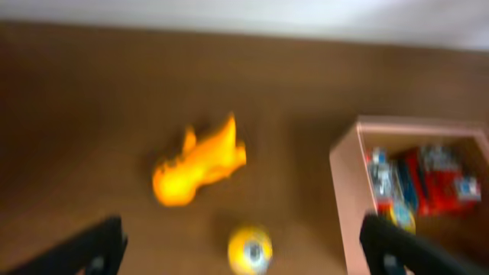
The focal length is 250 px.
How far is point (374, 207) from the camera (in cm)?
28.7
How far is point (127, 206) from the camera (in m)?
0.371
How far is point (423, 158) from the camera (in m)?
0.377
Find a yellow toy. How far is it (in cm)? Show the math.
Position in the image: (212, 156)
Edges: (154, 187), (235, 134)
Size in pixels = sqrt((235 - 154)**2 + (187 - 134)**2) = 97 px
Real size ~ 13.6 cm
Depth = focal length * real size / size in pixels = 250 * 13.6 / 97 = 35.1 cm
